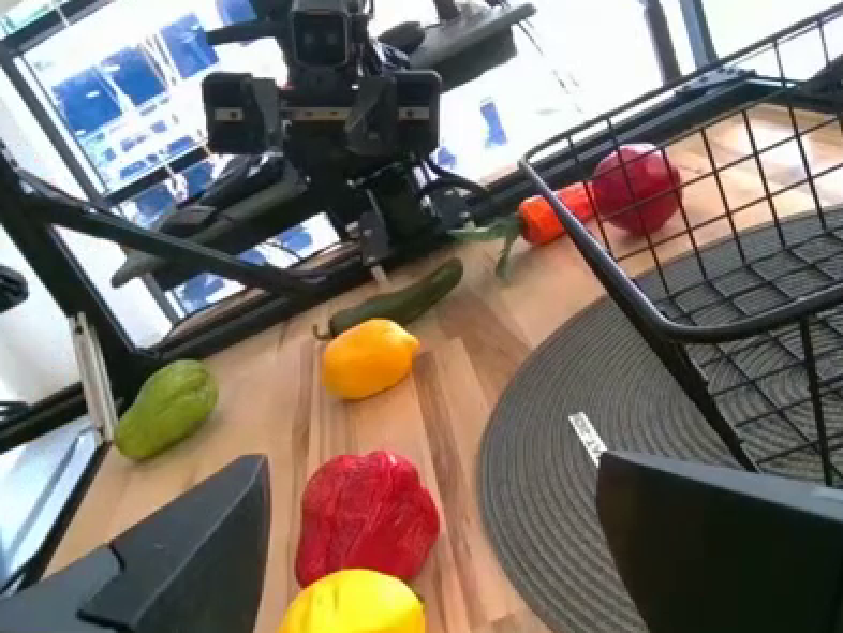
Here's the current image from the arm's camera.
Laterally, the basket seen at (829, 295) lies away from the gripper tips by 10.9 centimetres to the right.
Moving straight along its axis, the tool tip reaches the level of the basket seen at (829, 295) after 8.1 centimetres.
